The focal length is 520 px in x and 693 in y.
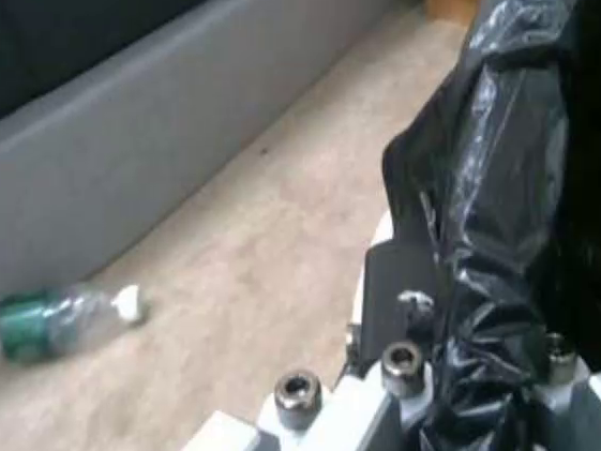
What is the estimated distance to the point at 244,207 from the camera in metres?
0.732

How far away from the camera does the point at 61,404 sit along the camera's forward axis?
0.584 m

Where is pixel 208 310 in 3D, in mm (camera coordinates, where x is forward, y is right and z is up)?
(622, -104, -75)

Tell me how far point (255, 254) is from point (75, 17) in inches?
11.21

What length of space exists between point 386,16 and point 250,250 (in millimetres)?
522

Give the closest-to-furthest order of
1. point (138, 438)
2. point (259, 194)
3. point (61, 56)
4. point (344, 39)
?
point (138, 438) < point (61, 56) < point (259, 194) < point (344, 39)

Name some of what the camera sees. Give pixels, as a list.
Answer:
- black liner [505,180]

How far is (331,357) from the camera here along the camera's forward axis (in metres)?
0.533

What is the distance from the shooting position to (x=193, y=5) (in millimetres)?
698

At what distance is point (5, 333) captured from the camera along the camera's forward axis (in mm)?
600

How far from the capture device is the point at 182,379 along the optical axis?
565mm

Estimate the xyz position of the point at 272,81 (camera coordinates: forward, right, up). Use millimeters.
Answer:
(827, -41, 168)

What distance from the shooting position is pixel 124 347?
0.616 metres

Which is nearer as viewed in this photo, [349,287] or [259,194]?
[349,287]

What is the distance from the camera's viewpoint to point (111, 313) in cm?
62.9

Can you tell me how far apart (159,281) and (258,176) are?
0.598 feet

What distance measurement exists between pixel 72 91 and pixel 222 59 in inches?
7.77

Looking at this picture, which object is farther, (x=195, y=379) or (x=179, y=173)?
(x=179, y=173)
